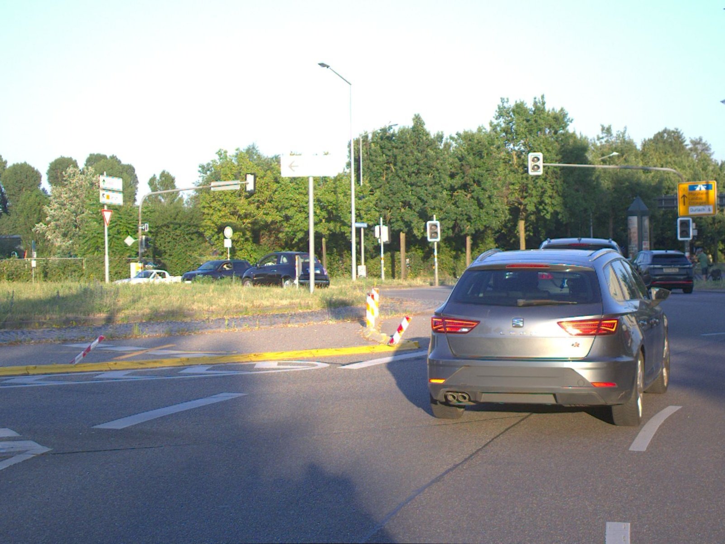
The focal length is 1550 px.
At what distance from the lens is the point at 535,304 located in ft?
38.7

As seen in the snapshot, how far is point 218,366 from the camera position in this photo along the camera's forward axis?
17.7 metres

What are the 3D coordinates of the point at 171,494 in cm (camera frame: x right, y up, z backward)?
(-113, -131, -917)

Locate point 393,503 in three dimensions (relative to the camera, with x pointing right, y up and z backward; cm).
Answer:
(18, -134, -907)

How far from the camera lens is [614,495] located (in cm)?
942

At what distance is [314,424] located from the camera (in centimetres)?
1259

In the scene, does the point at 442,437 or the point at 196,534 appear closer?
the point at 196,534

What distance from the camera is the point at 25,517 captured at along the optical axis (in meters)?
8.49

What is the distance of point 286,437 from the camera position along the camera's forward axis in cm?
1186

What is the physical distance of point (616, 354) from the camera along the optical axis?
11.7 m

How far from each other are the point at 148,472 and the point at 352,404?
427 centimetres

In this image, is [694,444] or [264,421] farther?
[264,421]

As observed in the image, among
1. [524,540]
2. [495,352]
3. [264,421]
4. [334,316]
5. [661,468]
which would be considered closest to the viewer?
[524,540]

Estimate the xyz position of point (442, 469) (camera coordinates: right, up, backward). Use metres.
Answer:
(0.54, -1.32, -10.45)

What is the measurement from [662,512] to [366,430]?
386cm

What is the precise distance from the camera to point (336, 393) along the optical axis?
48.9ft

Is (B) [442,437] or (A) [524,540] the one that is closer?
(A) [524,540]

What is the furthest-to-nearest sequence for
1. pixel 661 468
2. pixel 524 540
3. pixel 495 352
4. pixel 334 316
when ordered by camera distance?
pixel 334 316 → pixel 495 352 → pixel 661 468 → pixel 524 540

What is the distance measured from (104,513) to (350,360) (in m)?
10.2

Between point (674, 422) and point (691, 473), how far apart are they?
2788 mm

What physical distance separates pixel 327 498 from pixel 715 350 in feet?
41.3

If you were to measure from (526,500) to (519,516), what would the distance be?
25.4 inches

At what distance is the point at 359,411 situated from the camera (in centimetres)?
1352
